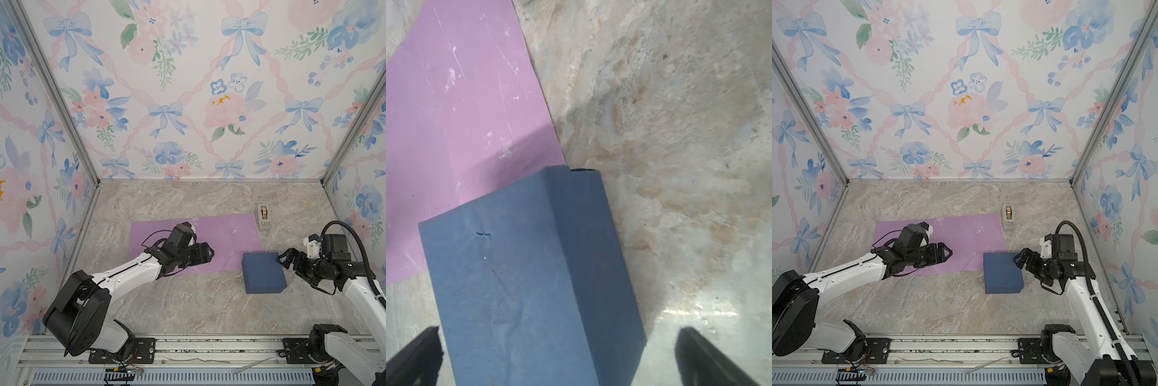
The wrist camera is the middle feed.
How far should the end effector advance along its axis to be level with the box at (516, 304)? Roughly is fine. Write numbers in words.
Four centimetres

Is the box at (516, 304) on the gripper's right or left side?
Left

